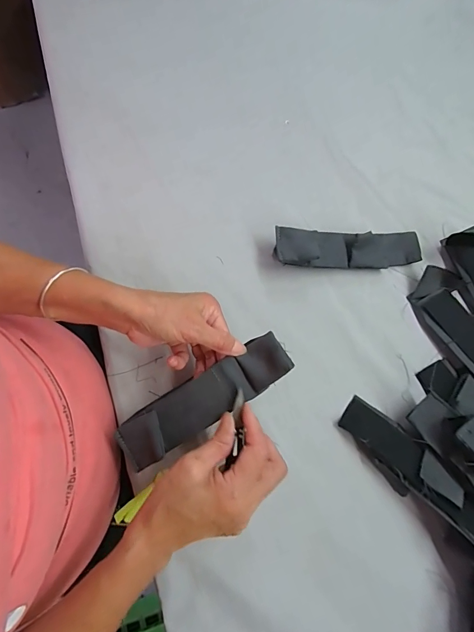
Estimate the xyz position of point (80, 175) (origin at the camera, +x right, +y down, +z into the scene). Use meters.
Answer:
(-0.214, -0.192, 0.430)

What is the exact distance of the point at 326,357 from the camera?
0.43 meters

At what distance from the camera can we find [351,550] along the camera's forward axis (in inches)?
15.90

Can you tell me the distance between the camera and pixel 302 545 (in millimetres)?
403

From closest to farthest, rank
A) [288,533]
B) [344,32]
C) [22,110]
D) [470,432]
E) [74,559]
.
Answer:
[74,559] → [470,432] → [288,533] → [344,32] → [22,110]

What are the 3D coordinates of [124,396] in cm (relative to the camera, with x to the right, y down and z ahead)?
(-13.0, 8.7, 38.9)

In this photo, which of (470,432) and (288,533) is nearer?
(470,432)

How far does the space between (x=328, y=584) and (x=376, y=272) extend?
1.140 feet

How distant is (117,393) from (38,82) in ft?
4.71

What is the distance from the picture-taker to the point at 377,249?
17.03 inches

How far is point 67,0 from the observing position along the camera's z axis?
0.48 metres

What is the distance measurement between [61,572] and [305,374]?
0.31 meters

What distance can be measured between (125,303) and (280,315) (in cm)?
21.0

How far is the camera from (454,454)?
38.3 cm

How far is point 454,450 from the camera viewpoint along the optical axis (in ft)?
1.27

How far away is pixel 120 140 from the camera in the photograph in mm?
458

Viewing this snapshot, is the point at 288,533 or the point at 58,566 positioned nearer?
the point at 58,566

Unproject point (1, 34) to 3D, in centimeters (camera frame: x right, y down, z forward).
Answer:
(-81.7, -98.0, 102.6)

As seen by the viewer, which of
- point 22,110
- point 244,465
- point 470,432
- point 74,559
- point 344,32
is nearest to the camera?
point 244,465

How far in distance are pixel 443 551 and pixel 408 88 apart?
61.6 cm

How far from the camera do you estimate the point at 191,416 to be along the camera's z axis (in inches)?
13.20

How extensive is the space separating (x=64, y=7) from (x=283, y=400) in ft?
2.21

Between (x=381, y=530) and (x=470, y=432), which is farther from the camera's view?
(x=381, y=530)
